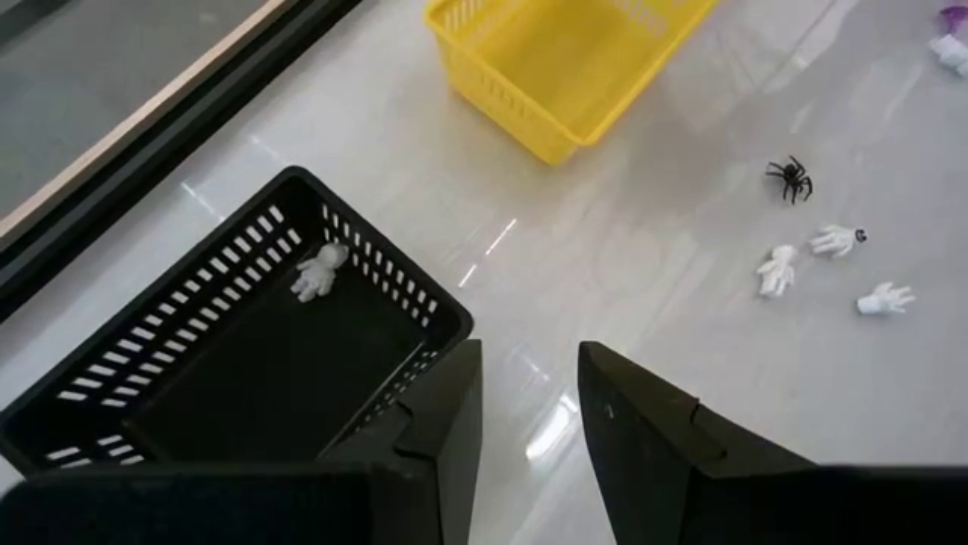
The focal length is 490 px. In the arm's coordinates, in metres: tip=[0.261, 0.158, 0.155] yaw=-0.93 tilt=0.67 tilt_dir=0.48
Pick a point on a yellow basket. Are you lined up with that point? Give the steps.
Yellow basket: at (552, 61)
Spot straight below the gripper: (470, 405)
Error right in the picture ~ 0.050 m
Error up in the picture ~ 0.218 m
Picture right, in the arm's axes = (cos(yaw), sin(yaw)) = (cos(-0.93), sin(-0.93)) = (0.598, -0.802)
Picture up, in the arm's axes = (-sin(yaw), cos(yaw)) = (0.802, 0.598)
Move = error right * picture right + error up * picture up = 0.050 * (0.598, -0.802) + 0.218 * (0.802, 0.598) = (0.205, 0.090) m
Goal = tip + move = (0.261, 0.158) + (0.205, 0.090) = (0.466, 0.248) m
Length of the move = sqrt(0.205**2 + 0.090**2) = 0.224 m
Lined up (within 0.02 m)? 0.224 >= 0.02, so no
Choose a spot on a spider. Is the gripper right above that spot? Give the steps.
Spider: at (794, 176)
Spot straight below the gripper: (470, 405)
Error right in the picture ~ 0.215 m
Error up in the picture ~ 0.149 m
Picture right, in the arm's axes = (cos(yaw), sin(yaw)) = (cos(-0.93), sin(-0.93)) = (0.598, -0.802)
Picture up, in the arm's axes = (-sin(yaw), cos(yaw)) = (0.802, 0.598)
Move = error right * picture right + error up * picture up = 0.215 * (0.598, -0.802) + 0.149 * (0.802, 0.598) = (0.248, -0.083) m
Goal = tip + move = (0.261, 0.158) + (0.248, -0.083) = (0.509, 0.075) m
Length of the move = sqrt(0.248**2 + (-0.083)**2) = 0.262 m
Lined up (within 0.02 m)? 0.262 >= 0.02, so no
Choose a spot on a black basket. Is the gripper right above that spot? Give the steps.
Black basket: at (227, 373)
Spot straight below the gripper: (470, 405)
Error right in the picture ~ -0.123 m
Error up in the picture ~ 0.013 m
Picture right, in the arm's axes = (cos(yaw), sin(yaw)) = (cos(-0.93), sin(-0.93)) = (0.598, -0.802)
Picture up, in the arm's axes = (-sin(yaw), cos(yaw)) = (0.802, 0.598)
Move = error right * picture right + error up * picture up = -0.123 * (0.598, -0.802) + 0.013 * (0.802, 0.598) = (-0.063, 0.106) m
Goal = tip + move = (0.261, 0.158) + (-0.063, 0.106) = (0.198, 0.264) m
Length of the move = sqrt((-0.063)**2 + 0.106**2) = 0.123 m
Lined up (within 0.02 m)? 0.123 >= 0.02, so no
